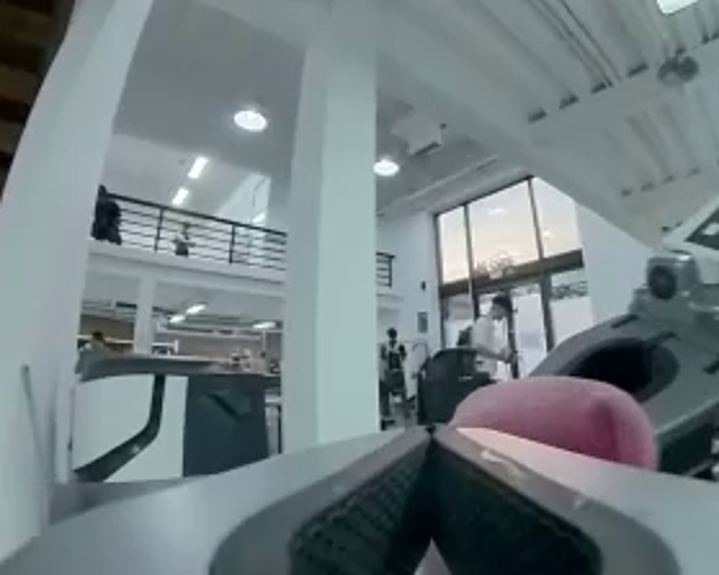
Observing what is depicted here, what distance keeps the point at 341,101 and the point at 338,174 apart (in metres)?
0.310

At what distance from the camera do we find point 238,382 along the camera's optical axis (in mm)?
1461

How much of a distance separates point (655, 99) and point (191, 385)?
2.809m

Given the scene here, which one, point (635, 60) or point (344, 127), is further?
point (635, 60)

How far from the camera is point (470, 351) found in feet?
7.413

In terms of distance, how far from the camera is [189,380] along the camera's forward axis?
1.375 metres

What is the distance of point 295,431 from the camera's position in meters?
1.241

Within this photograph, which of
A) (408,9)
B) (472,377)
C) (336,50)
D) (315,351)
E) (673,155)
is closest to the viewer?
(315,351)

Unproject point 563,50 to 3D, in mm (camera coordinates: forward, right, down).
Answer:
(1744, 1122, -1334)

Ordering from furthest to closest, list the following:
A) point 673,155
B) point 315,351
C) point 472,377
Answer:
point 673,155, point 472,377, point 315,351

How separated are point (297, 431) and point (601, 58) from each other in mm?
2434

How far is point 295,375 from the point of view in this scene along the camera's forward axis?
1.264 metres

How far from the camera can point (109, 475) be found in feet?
3.864

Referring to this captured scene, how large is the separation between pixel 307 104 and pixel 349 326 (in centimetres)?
89.4

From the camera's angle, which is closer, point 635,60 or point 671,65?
point 671,65

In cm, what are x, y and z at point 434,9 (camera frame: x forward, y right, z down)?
(159.6, 33.2, -136.9)

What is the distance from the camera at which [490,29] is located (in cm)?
168.7

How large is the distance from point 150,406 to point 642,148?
3.728m

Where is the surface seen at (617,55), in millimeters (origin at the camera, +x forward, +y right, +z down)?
(1694, 1469, -1336)

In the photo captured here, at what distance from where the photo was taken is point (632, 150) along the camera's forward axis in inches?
105.15

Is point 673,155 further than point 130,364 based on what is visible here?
Yes

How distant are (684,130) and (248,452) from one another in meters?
3.616

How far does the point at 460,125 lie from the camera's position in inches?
84.84
